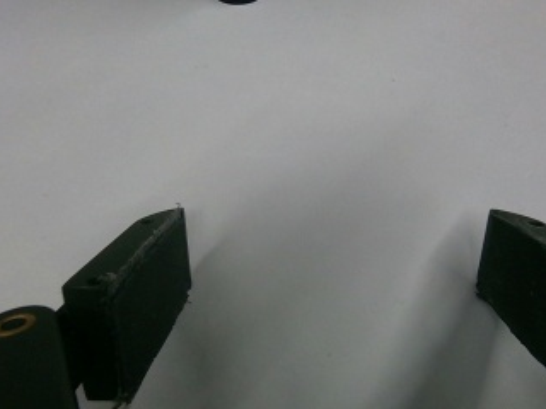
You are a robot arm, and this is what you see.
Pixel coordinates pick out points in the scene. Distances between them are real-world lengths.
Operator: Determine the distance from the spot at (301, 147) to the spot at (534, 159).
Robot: In the real scene, the spot at (301, 147) and the spot at (534, 159) are separated by 8.2 cm, point to point.
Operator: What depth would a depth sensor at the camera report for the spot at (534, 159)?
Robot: The spot at (534, 159) has a depth from the camera of 12.2 cm.
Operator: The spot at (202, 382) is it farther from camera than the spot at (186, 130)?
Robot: No
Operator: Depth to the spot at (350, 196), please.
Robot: The spot at (350, 196) is at a depth of 12.1 cm.
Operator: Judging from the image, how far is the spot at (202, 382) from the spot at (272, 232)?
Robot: The segment joining the spot at (202, 382) and the spot at (272, 232) has a length of 4.7 cm.
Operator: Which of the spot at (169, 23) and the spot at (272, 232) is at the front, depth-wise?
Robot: In the comparison between the spot at (169, 23) and the spot at (272, 232), the closer to the camera is the spot at (272, 232).
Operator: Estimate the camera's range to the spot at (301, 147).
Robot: The z-distance from the camera to the spot at (301, 147) is 13.2 cm.
